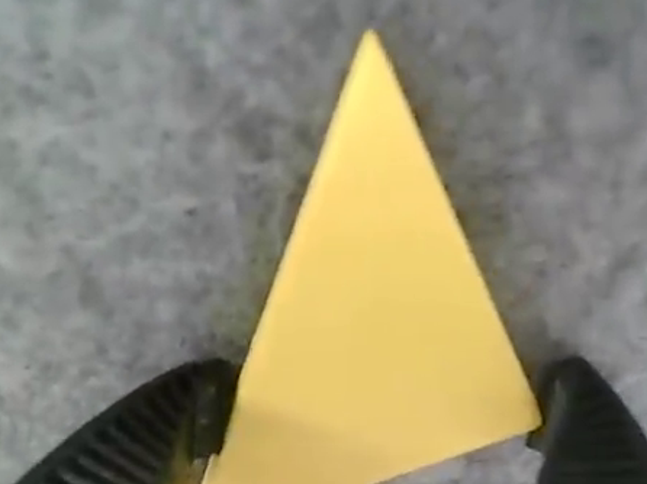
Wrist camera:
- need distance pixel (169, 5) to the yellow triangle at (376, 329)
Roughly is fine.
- Around 58 mm, point to point.
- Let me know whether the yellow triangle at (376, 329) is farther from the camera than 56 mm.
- yes
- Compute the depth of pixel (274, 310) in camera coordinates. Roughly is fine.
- 107 mm.
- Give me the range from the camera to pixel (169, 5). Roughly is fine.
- Roughly 89 mm.
